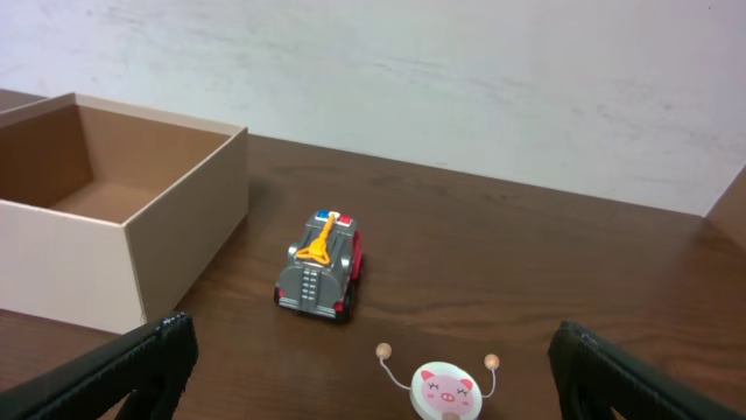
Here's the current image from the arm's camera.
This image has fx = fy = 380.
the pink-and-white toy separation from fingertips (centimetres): 19.7
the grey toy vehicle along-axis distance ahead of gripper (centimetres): 15.5
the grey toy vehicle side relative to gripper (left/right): left
